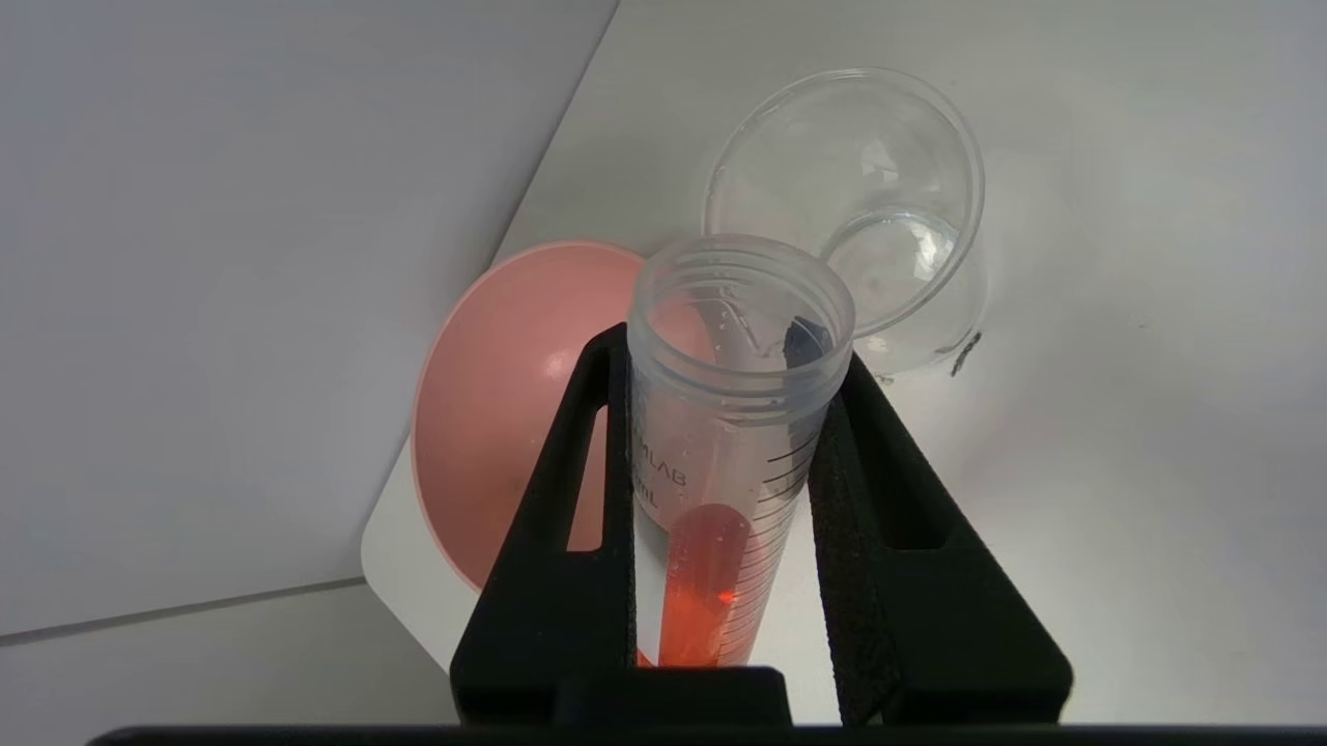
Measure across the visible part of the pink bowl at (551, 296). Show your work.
Real size: about 13.6 cm
Edges: (428, 521), (577, 241)
Size in the image = sqrt((577 - 428)^2 + (521 - 241)^2) = 317 px
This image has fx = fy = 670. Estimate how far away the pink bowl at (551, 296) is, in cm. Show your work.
Depth = focal length * real size / size in the image = 670 * 13.6 / 317 = 28.7 cm
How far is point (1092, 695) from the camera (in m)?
0.235
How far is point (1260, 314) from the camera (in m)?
0.226
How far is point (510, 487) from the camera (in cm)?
32.3
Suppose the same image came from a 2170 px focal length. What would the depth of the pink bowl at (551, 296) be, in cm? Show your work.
Depth = focal length * real size / size in the image = 2170 * 13.6 / 317 = 93.1 cm
